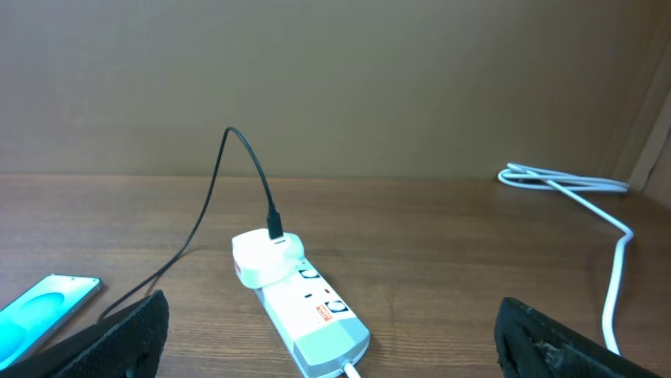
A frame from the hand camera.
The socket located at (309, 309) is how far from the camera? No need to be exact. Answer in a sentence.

The distance between the lens and the socket located at (309, 309) is 31cm.

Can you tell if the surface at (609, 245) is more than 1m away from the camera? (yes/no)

No.

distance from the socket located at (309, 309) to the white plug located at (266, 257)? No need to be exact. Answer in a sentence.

From the socket located at (309, 309) to the white plug located at (266, 257) it is 6cm.

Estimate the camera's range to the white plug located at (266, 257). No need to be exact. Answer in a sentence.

Measured from the camera, the white plug located at (266, 257) is 33cm away.

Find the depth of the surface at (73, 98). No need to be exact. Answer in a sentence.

Measured from the camera, the surface at (73, 98) is 59cm away.

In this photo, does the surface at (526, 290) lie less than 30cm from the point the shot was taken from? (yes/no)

No.

